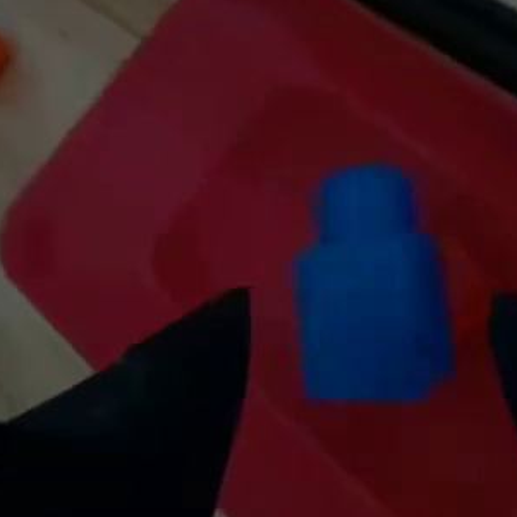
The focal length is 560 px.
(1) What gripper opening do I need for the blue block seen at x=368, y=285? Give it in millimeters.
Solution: 36
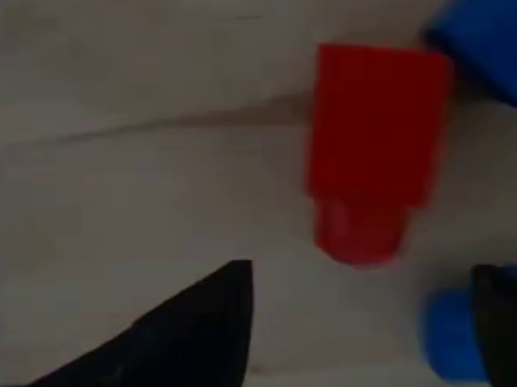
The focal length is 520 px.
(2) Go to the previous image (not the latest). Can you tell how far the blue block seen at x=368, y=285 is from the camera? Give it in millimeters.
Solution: 131
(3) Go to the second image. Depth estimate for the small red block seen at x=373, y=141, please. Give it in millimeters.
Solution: 125
